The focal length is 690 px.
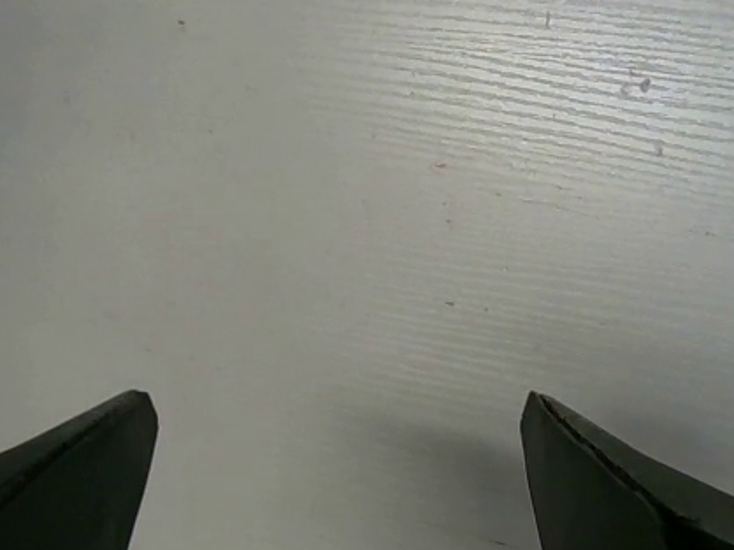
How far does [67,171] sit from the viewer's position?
0.33 meters

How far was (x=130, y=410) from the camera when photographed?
0.440 ft

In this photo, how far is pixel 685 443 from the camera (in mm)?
238

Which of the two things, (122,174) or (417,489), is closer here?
(417,489)

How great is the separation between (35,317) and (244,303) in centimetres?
12.1

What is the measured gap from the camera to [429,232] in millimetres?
266

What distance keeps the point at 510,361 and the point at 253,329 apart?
0.11 m

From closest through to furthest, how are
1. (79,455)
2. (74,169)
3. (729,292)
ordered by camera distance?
(79,455)
(729,292)
(74,169)

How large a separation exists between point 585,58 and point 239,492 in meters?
0.23

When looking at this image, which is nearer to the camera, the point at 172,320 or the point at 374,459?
the point at 374,459

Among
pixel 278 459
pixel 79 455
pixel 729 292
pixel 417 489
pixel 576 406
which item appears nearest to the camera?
pixel 79 455

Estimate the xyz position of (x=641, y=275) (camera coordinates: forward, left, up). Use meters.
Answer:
(0.240, -0.096, 0.000)

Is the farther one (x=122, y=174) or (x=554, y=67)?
(x=122, y=174)

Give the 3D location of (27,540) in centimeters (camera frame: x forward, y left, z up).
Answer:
(9.2, 4.7, -3.7)

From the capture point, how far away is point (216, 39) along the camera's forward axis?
29.3cm

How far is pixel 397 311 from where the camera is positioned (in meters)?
0.27

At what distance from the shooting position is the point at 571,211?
0.25m

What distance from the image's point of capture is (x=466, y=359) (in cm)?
26.4

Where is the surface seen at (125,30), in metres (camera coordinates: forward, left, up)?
(0.309, 0.106, 0.106)

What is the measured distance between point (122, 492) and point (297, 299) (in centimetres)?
16.4

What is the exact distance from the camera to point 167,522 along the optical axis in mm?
321

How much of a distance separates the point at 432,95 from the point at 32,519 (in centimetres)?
20.9

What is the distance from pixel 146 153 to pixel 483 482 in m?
0.20
